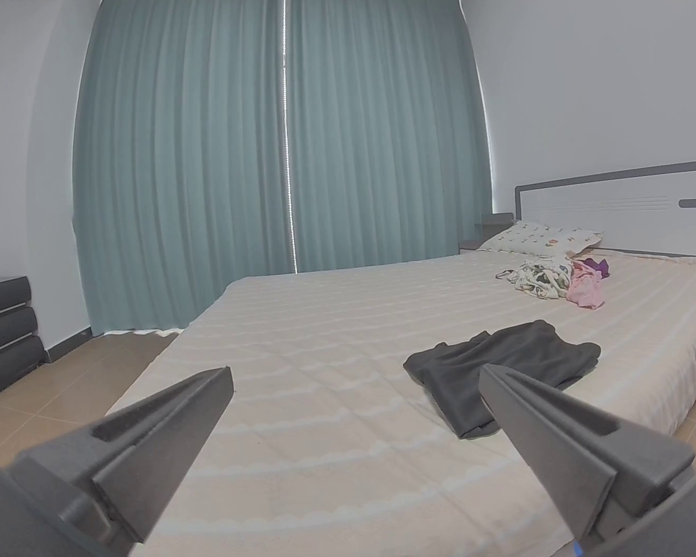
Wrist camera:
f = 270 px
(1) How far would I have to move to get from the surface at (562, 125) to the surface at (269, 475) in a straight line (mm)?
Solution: 2137 mm
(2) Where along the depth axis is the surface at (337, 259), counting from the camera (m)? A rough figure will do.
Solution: 1.94 m
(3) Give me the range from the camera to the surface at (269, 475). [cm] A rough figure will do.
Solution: 27 cm
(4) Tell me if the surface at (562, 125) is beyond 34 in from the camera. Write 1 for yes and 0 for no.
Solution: 1
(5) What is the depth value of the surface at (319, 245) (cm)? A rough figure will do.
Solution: 189 cm
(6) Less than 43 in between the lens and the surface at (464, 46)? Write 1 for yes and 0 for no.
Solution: 0
